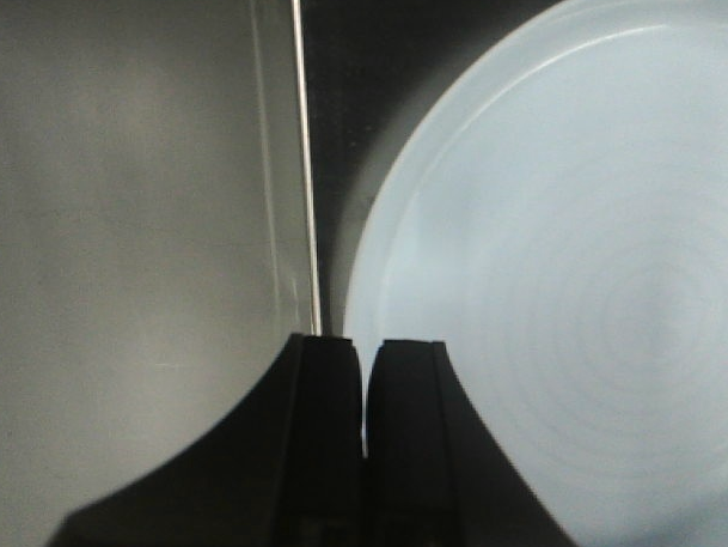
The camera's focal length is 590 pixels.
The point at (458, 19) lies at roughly 6.3 inches from the camera.
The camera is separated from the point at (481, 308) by 6.9 inches.
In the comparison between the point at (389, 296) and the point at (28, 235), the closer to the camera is the point at (389, 296).
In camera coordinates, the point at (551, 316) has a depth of 7.1 inches.
